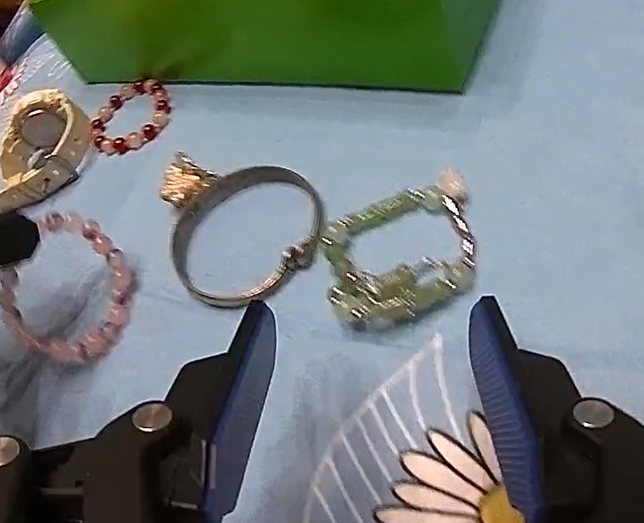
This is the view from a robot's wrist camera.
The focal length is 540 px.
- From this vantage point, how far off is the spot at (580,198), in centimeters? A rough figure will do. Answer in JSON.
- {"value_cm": 16}
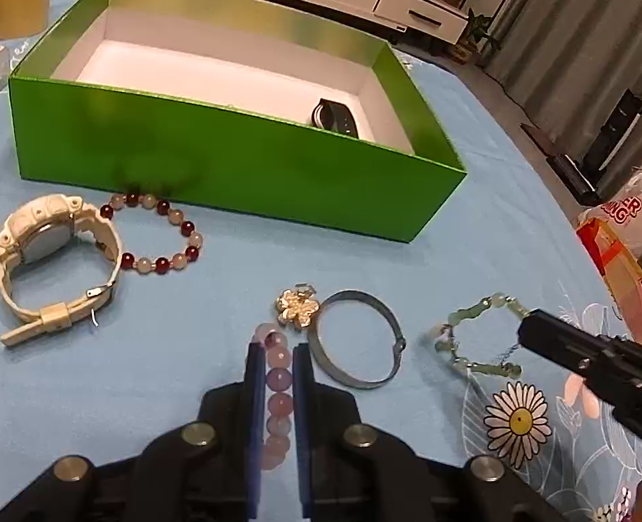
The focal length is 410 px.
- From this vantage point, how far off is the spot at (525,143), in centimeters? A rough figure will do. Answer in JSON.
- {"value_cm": 195}
